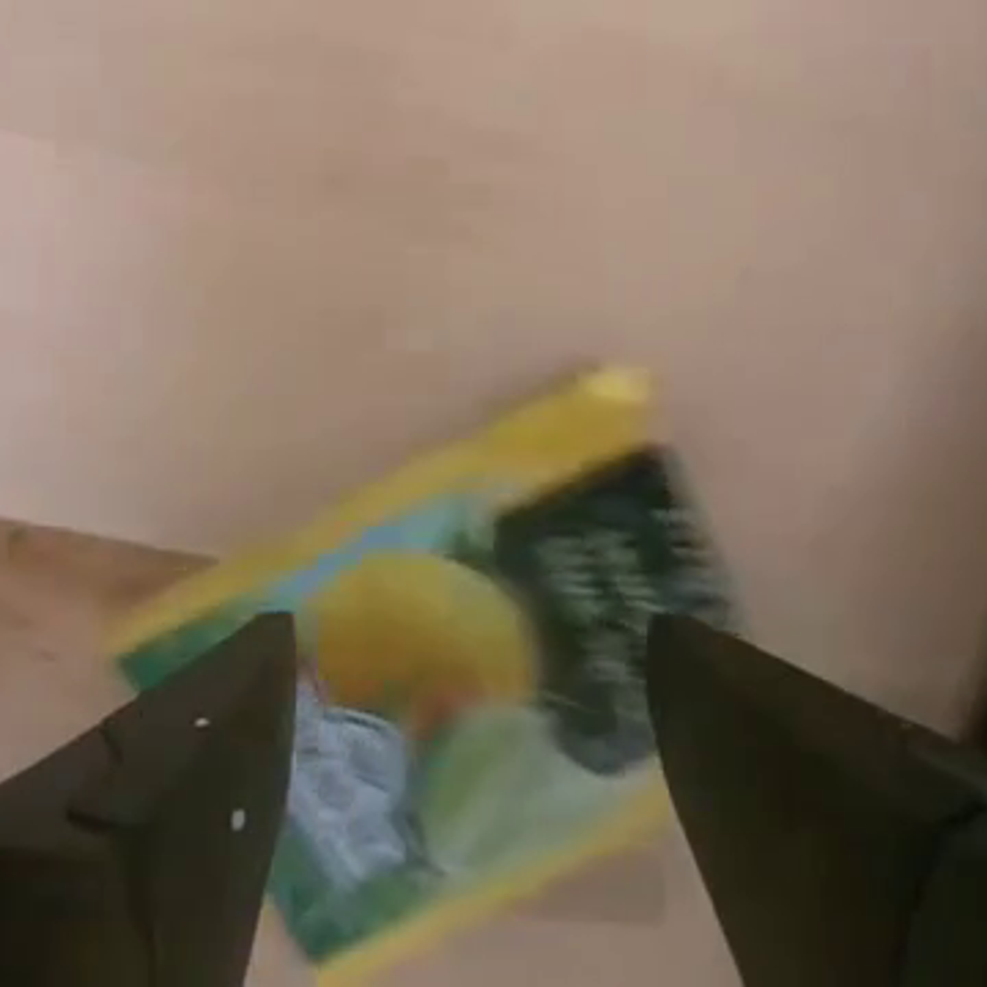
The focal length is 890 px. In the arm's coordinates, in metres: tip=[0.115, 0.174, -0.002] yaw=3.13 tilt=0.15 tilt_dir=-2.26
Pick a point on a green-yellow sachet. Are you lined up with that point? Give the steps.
Green-yellow sachet: pixel (420, 697)
Spot straight below the gripper: (469, 615)
Offset right in the image ≈ -0.007 m
Offset up in the image ≈ -0.011 m
Image right, in the arm's axes = (cos(yaw), sin(yaw)) = (cos(3.13), sin(3.13)) = (-1.000, 0.012)
Image up, in the arm's axes = (-sin(yaw), cos(yaw)) = (-0.012, -1.000)
Move = offset right × image right + offset up × image up = -0.007 × (-1.000, 0.012) + (-0.011) × (-0.012, -1.000) = (0.007, 0.011) m
New position = tip + move = (0.115, 0.174) + (0.007, 0.011) = (0.122, 0.185) m
Distance to move = √(0.007² + 0.011²) = 0.013 m
Lined up (within 0.02 m)? 0.013 < 0.02, so yes
